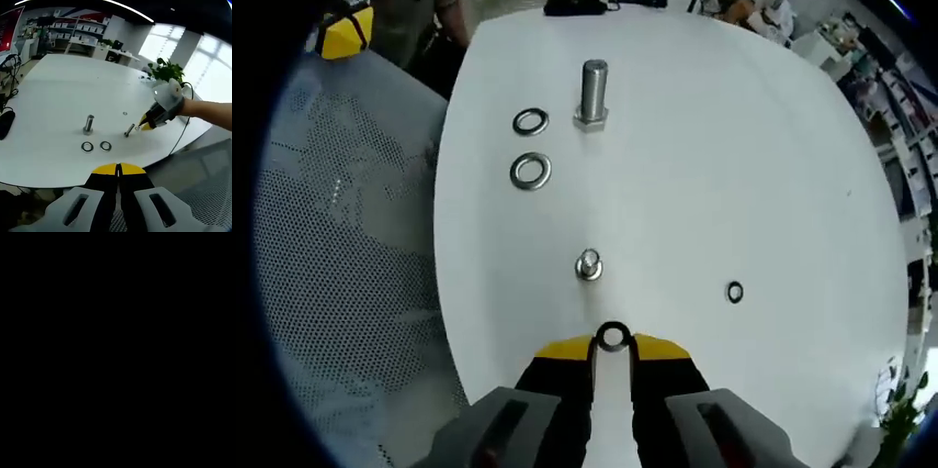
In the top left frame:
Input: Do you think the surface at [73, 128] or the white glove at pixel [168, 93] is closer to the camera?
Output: The white glove at pixel [168, 93] is nearer the lens.
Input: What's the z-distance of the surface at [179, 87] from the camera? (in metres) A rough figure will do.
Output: Depth: 0.20 m.
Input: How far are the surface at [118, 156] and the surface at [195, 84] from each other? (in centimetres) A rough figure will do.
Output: It's about 289 cm.
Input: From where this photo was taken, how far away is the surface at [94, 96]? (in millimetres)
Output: 480 mm from the camera.
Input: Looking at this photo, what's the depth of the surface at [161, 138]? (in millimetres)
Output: About 431 mm from the camera.
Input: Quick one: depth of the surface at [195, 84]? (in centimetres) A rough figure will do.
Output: Roughly 203 cm.
